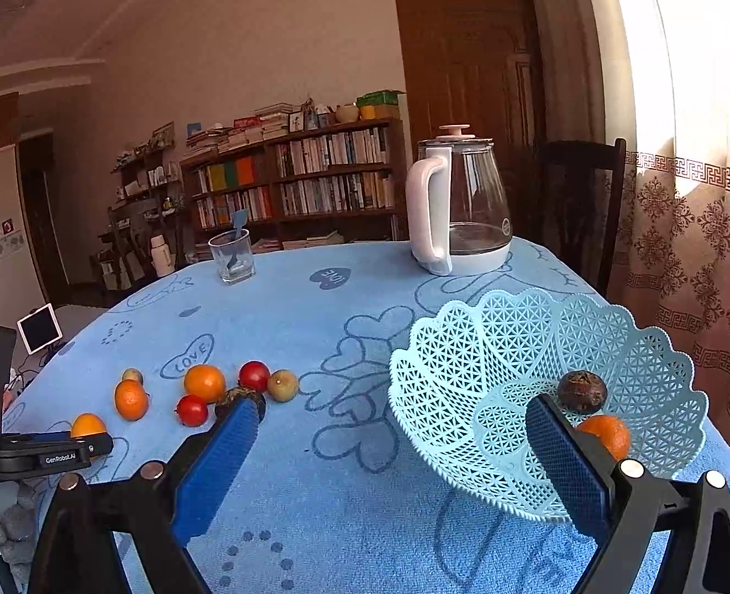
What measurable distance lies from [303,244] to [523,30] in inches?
77.20

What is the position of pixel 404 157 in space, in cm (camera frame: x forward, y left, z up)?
(188.4, -22.6, 82.6)

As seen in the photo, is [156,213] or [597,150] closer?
[597,150]

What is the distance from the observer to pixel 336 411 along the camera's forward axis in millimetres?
255

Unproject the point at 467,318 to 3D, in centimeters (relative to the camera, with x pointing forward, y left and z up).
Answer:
(27.3, -8.5, -1.8)

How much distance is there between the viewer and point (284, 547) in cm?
15.2

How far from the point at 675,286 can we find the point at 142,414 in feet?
3.524

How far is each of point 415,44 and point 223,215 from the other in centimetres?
176.3

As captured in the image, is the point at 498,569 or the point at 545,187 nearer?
the point at 498,569

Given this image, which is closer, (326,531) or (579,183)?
(326,531)

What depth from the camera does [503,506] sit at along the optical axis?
0.357 ft

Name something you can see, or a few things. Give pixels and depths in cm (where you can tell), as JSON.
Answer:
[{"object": "light blue lattice basket", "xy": [463, 350], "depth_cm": 26.4}, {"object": "orange", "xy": [604, 434]}, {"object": "dark fruit", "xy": [582, 391], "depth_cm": 19.6}, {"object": "chair", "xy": [581, 196], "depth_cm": 105.6}, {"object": "white handle", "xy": [441, 209], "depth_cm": 41.6}]

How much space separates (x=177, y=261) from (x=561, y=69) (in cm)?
268.3

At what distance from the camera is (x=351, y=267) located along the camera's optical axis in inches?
20.79

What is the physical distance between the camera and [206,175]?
7.395 ft

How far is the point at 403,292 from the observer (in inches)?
16.55

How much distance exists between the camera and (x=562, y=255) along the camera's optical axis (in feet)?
3.857

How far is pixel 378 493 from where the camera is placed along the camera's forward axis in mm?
182
